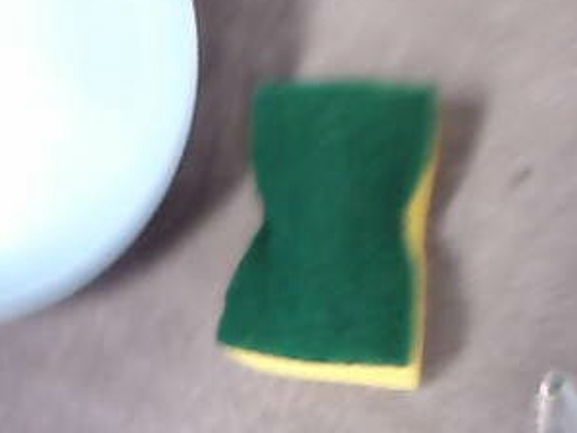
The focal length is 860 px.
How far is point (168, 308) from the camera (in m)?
0.335
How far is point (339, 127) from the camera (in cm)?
29.6
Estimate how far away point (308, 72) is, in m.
0.351
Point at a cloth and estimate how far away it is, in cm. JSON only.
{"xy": [333, 231], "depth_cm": 28.8}
